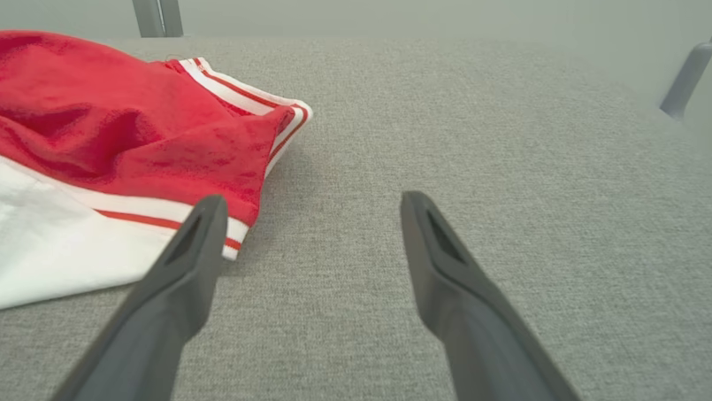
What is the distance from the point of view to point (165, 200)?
0.635ft

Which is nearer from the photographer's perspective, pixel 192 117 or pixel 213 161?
pixel 213 161

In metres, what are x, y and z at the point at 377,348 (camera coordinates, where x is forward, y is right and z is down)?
(0.179, 0.008, 0.058)

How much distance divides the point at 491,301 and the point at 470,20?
778 millimetres

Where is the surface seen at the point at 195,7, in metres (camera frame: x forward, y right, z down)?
(0.677, -0.265, -0.321)

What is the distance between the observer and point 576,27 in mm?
797

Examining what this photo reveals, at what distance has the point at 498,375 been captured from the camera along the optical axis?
0.224 ft

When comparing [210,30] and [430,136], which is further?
[210,30]

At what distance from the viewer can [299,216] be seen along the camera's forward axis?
0.730ft

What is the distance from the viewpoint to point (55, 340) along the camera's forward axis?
0.531 feet

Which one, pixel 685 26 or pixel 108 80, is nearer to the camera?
pixel 108 80

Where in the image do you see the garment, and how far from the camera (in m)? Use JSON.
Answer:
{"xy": [67, 110], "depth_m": 0.189}

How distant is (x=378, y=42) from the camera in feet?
1.352

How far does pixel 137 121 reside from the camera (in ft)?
0.650

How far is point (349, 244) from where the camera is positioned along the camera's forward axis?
21.4 cm

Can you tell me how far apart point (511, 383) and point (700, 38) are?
103.8 centimetres

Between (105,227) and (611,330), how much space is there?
0.225 metres

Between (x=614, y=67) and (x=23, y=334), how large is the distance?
3.214ft
